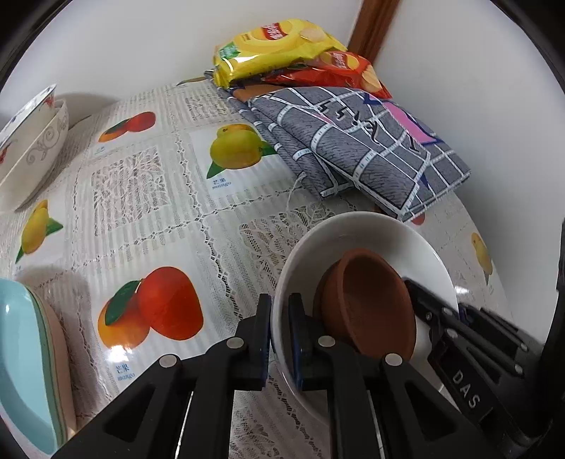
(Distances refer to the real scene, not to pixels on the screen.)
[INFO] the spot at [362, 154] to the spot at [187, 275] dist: 15cm
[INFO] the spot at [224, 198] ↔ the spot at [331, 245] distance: 10cm
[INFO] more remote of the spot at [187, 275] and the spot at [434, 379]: the spot at [187, 275]
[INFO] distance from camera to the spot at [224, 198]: 17cm
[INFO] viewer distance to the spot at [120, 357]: 11cm
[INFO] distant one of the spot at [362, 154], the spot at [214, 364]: the spot at [362, 154]
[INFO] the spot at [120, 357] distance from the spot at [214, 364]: 10cm
